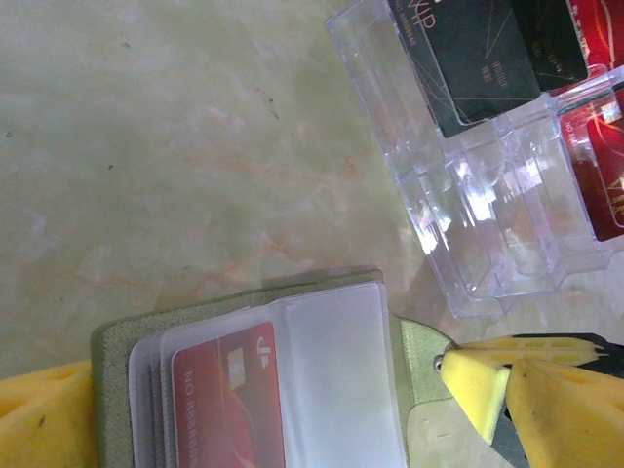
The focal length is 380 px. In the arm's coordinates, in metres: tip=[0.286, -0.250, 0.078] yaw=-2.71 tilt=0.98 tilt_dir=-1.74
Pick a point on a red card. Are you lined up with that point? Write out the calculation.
Red card: pixel (229, 400)
Where the gripper would land if it went straight down: (257, 348)
Offset right in the image ≈ -0.010 m
Offset up in the image ≈ -0.013 m
Image right, in the arm's axes = (cos(yaw), sin(yaw)) = (cos(-2.71), sin(-2.71)) = (-0.908, -0.418)
Image up, in the arm's axes = (-sin(yaw), cos(yaw)) = (0.418, -0.908)
Move = offset right × image right + offset up × image up = -0.010 × (-0.908, -0.418) + (-0.013) × (0.418, -0.908) = (0.004, 0.016) m
Goal = tip + move = (0.286, -0.250) + (0.004, 0.016) = (0.290, -0.234) m
Length of the move = √(0.004² + 0.016²) = 0.016 m
Lined up (within 0.02 m)? 0.016 < 0.02, so yes
